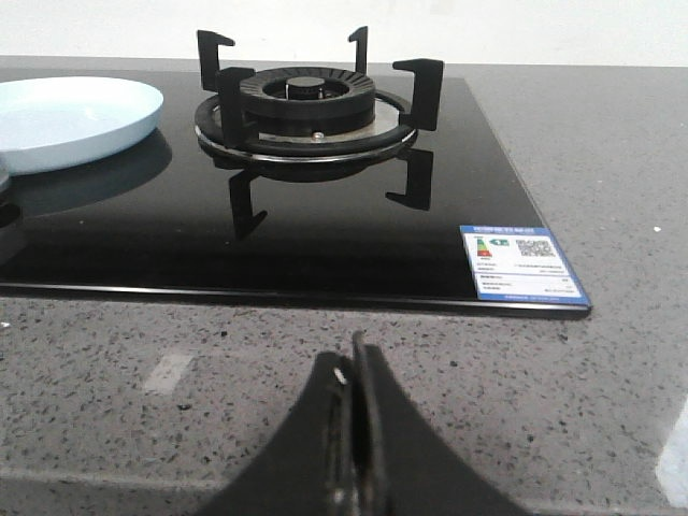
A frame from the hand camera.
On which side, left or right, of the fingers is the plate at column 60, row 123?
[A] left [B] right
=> A
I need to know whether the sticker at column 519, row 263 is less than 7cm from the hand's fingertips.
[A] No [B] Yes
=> A
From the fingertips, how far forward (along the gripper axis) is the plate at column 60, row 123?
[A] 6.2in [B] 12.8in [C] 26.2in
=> B
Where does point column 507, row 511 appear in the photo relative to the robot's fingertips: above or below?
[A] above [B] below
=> B
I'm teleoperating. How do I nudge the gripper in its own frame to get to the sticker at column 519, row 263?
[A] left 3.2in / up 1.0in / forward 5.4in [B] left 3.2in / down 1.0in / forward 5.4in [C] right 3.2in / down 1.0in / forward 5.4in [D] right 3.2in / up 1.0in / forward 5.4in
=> C
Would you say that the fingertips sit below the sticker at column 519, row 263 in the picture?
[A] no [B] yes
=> B
